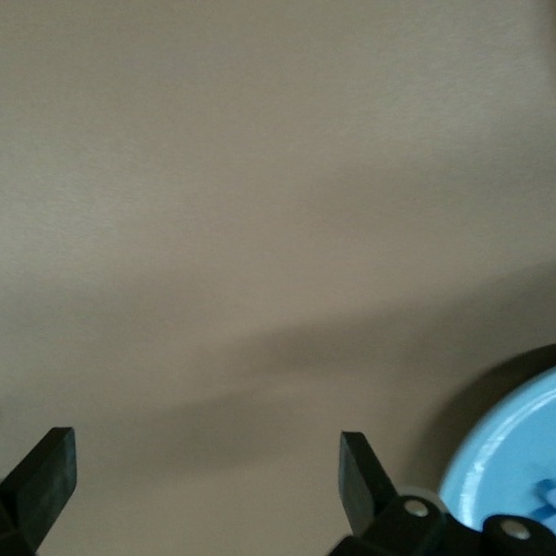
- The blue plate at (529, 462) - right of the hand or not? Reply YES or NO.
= YES.
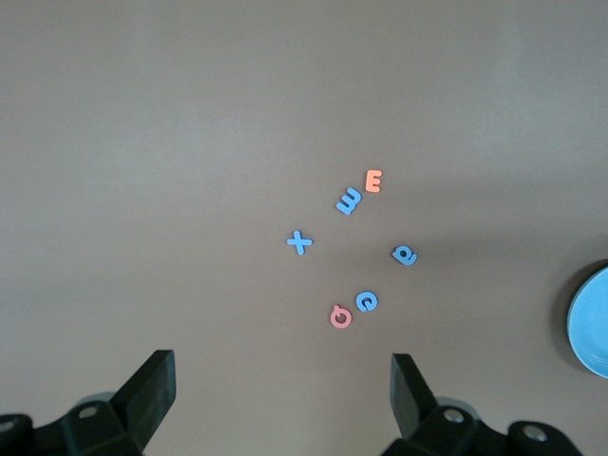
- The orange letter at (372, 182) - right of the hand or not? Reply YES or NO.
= YES.
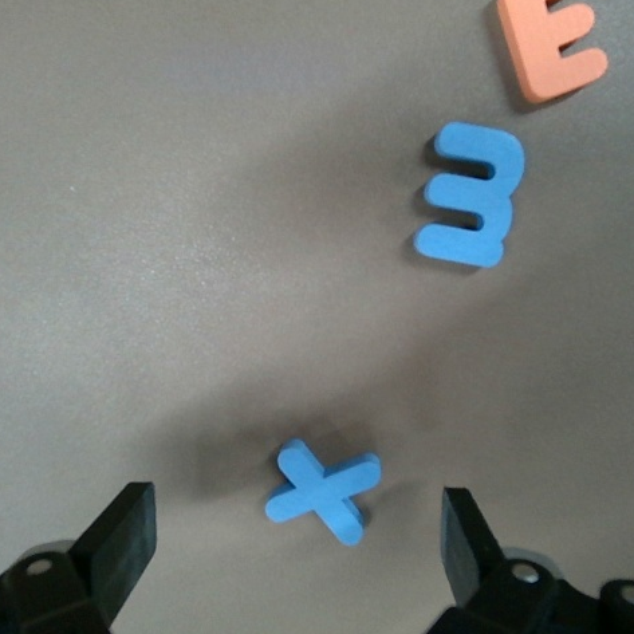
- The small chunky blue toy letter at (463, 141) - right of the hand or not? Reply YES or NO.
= YES.
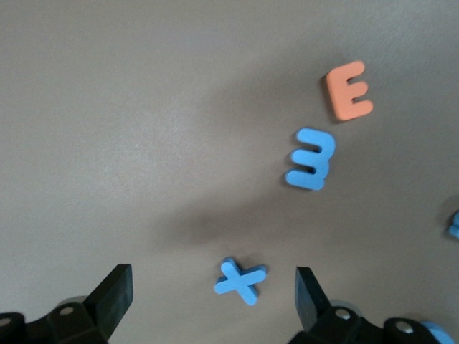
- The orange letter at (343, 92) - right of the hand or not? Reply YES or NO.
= YES.
